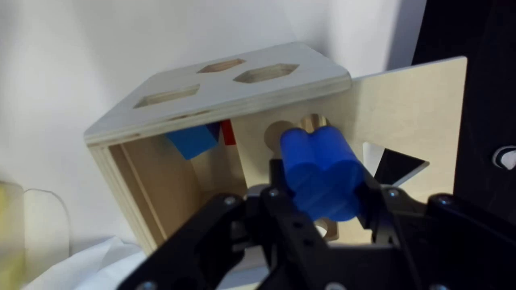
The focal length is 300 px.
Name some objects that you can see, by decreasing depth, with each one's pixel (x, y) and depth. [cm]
- blue block: [192, 142], 22.6 cm
- wooden shape sorter box: [415, 111], 17.0 cm
- blue block: [323, 173], 14.0 cm

